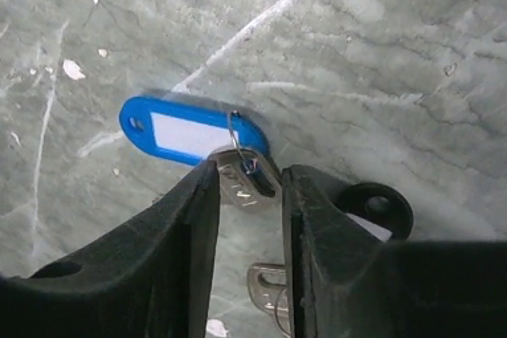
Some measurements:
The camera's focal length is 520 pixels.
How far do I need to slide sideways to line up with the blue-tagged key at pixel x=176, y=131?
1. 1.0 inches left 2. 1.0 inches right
1. 1.0 inches left
